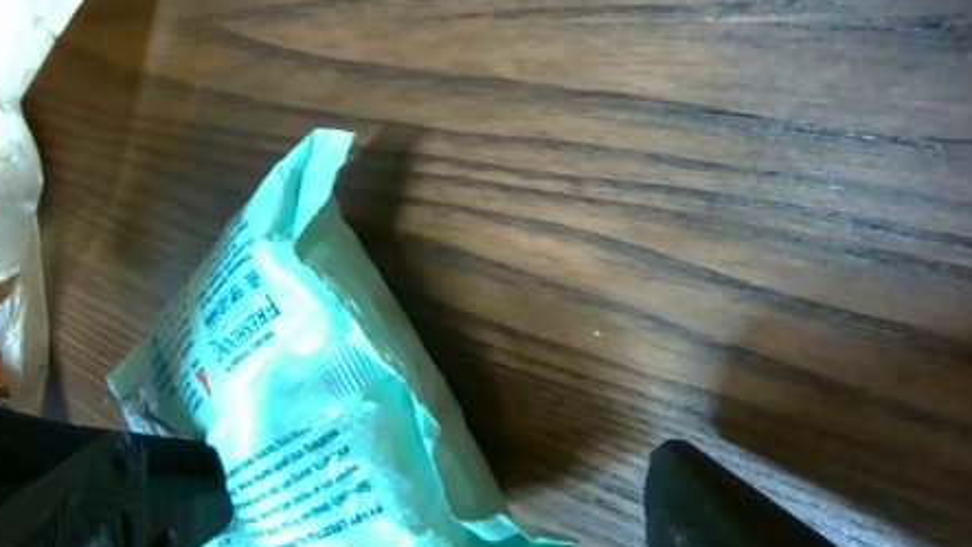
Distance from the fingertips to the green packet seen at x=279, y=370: 4.3 cm.
